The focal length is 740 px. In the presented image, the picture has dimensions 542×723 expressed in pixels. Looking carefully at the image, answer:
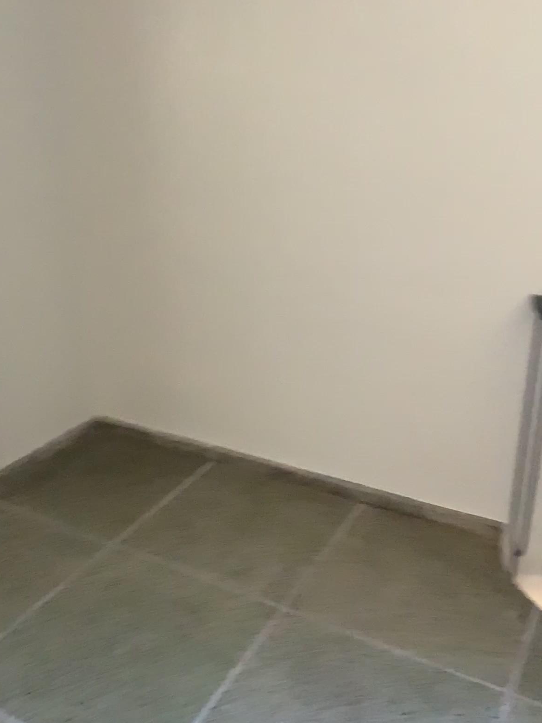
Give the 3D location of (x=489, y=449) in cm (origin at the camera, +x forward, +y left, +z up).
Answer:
(255, -75, -30)

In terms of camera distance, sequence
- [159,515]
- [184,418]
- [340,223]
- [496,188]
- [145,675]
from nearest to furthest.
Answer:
[145,675]
[496,188]
[340,223]
[159,515]
[184,418]

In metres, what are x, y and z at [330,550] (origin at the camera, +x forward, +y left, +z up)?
(2.57, -0.20, -0.65)

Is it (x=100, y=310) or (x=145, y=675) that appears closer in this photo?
(x=145, y=675)

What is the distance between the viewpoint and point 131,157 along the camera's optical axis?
2828mm

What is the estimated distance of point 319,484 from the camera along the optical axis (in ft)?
9.57

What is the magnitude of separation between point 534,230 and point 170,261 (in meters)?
1.36

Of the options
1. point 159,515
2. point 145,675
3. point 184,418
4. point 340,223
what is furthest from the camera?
point 184,418

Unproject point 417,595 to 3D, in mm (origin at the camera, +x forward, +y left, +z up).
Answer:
(2346, -458, -735)

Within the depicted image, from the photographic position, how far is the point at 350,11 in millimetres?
2285

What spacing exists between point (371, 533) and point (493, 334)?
2.71ft

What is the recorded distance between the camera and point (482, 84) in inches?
85.9

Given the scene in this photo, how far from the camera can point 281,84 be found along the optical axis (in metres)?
2.46

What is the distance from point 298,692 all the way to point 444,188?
1.54 meters

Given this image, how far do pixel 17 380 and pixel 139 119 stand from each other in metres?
1.16

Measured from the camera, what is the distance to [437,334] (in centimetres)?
251

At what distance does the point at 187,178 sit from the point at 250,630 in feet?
5.24

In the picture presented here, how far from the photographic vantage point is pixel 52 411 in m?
3.23

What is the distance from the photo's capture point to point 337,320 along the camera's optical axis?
105 inches

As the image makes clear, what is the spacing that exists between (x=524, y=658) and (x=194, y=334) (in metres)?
1.63

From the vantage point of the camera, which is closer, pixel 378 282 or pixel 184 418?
pixel 378 282

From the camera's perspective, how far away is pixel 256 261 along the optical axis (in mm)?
2732
